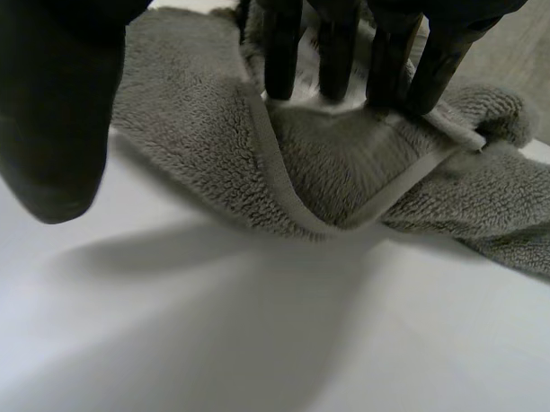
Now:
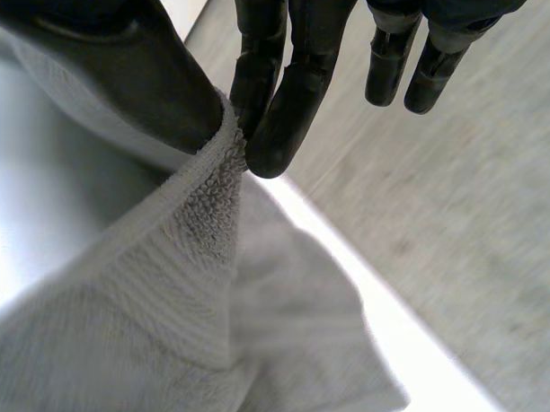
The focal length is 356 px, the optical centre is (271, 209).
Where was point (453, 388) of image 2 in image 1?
out of view
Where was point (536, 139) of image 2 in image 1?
out of view
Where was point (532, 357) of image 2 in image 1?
out of view
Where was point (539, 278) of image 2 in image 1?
out of view
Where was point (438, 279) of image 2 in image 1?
out of view
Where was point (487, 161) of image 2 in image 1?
out of view
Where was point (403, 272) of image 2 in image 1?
out of view
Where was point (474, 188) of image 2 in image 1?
out of view
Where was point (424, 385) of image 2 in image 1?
out of view
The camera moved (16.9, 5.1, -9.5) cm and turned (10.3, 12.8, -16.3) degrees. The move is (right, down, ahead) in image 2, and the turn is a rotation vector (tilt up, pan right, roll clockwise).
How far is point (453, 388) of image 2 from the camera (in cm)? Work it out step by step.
Match in image 1: out of view, so can't triangulate
Depth ≈ 52.4 cm
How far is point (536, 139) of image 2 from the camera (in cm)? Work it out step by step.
Match in image 1: out of view, so can't triangulate
Depth ≈ 53.3 cm
